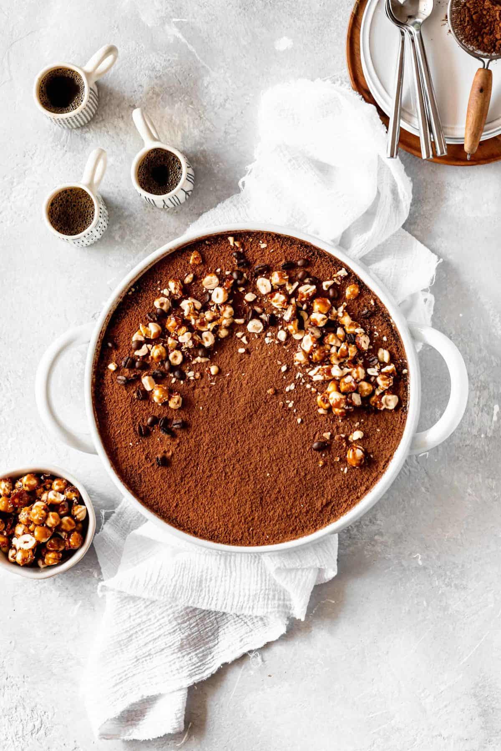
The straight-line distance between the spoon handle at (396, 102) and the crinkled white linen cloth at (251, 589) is 45.5 cm.
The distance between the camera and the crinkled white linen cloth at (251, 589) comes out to 87.4 cm.
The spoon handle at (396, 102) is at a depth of 84.3 cm.
